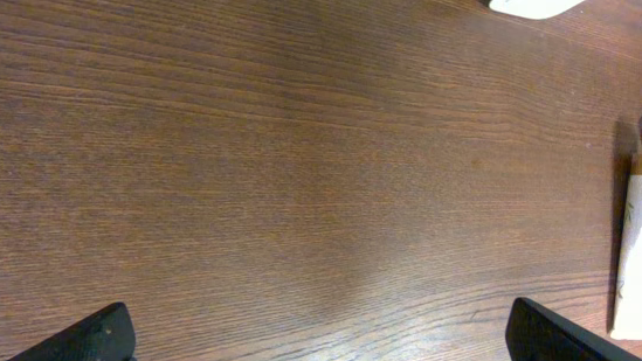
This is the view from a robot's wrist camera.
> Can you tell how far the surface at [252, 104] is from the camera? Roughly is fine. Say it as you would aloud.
Twenty-four centimetres
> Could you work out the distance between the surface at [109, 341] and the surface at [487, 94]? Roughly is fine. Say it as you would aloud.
Thirty-three centimetres
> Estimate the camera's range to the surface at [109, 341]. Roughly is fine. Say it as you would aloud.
Eight centimetres
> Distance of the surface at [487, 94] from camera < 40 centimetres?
Yep
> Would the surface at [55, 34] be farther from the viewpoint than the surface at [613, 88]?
Nope
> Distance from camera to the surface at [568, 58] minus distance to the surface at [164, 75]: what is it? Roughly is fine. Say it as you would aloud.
Seventeen centimetres
